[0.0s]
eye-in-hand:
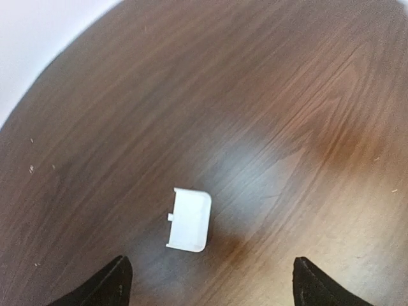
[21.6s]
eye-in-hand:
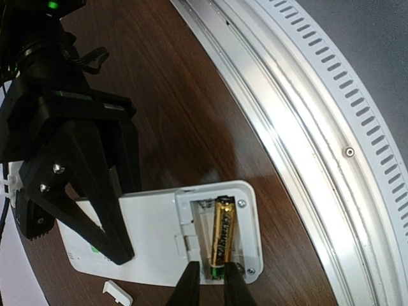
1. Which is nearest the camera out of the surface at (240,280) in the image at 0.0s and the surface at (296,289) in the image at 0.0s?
Looking at the surface at (240,280) in the image at 0.0s and the surface at (296,289) in the image at 0.0s, the camera sits closer to the surface at (296,289) in the image at 0.0s.
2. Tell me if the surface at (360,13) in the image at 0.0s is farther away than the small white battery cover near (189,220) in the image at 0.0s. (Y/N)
Y
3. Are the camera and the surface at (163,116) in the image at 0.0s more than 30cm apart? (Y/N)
N
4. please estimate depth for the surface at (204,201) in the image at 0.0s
The camera depth at the surface at (204,201) in the image at 0.0s is 19cm.
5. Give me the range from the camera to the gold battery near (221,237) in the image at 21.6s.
Along the camera's viewing axis, the gold battery near (221,237) in the image at 21.6s is 10cm out.
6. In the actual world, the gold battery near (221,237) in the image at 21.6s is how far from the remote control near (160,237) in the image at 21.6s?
The gold battery near (221,237) in the image at 21.6s and the remote control near (160,237) in the image at 21.6s sit about 3cm from each other.
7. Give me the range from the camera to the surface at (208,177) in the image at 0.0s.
In camera coordinates, the surface at (208,177) in the image at 0.0s has a depth of 21cm.
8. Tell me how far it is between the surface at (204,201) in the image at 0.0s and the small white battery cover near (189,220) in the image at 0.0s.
The estimated distance from the small white battery cover near (189,220) in the image at 0.0s to the surface at (204,201) in the image at 0.0s is 2cm.
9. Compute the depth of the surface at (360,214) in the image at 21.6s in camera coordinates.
From where the picture was taken, the surface at (360,214) in the image at 21.6s is about 18cm away.
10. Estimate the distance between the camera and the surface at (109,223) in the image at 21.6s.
The distance from the camera to the surface at (109,223) in the image at 21.6s is 10cm.
